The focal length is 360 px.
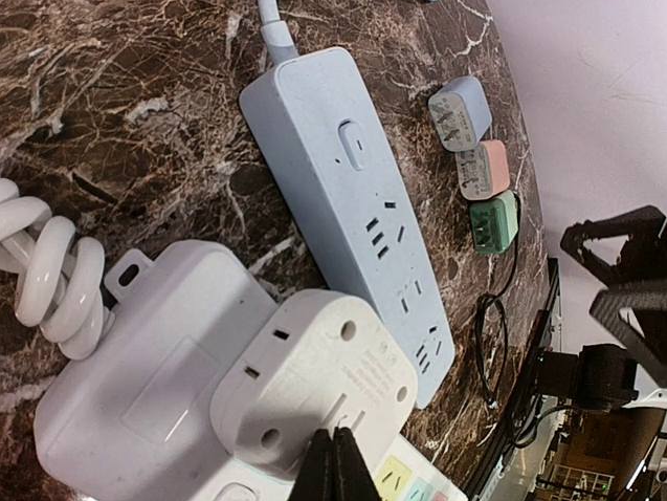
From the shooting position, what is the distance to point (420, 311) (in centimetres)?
16.3

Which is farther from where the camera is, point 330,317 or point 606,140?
point 606,140

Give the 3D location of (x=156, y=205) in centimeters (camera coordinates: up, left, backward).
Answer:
(1.4, 5.6, -10.5)

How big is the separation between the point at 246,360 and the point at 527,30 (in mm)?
524

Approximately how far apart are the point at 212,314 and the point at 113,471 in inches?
1.96

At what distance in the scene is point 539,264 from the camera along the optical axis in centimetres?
44.6

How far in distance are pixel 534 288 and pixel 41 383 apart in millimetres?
502

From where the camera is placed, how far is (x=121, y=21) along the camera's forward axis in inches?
3.51

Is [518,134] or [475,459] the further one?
[518,134]

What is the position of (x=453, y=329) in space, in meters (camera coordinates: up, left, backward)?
(-0.058, -0.089, -0.251)

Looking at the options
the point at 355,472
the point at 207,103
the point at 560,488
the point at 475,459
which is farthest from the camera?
the point at 560,488

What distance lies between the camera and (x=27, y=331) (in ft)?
0.25

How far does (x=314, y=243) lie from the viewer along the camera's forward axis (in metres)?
0.14

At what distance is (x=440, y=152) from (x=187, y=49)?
0.18 m

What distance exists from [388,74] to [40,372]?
0.21 meters

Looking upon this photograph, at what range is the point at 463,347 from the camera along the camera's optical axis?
26.5 cm

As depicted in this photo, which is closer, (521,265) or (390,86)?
(390,86)

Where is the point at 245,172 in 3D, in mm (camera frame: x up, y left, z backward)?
(29, 32, -128)

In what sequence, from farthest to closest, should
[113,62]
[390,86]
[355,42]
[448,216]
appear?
[448,216], [390,86], [355,42], [113,62]

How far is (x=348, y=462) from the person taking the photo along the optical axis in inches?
2.83

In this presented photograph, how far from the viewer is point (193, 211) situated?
0.11 meters

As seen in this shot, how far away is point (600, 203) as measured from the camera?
1.482 ft

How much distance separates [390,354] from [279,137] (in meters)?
0.08
